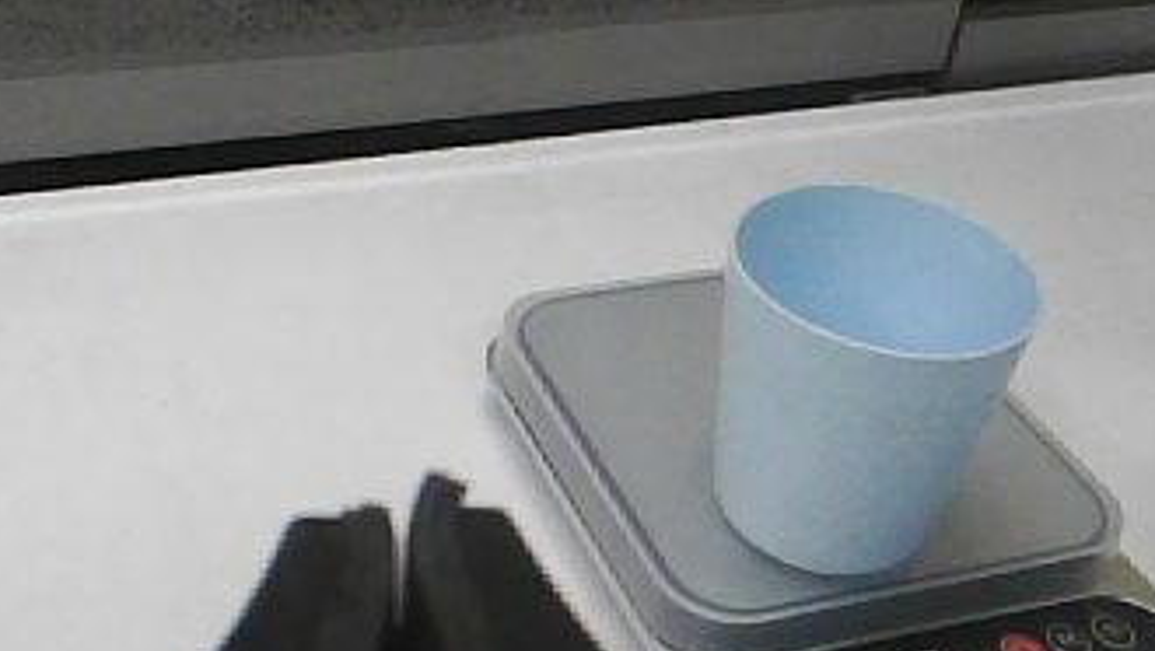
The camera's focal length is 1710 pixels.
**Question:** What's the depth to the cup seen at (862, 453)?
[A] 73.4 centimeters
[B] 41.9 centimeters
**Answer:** B

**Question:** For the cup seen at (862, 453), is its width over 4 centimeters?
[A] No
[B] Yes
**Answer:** B

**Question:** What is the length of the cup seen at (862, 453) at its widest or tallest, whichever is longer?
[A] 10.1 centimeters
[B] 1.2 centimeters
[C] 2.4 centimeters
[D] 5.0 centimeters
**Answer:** A

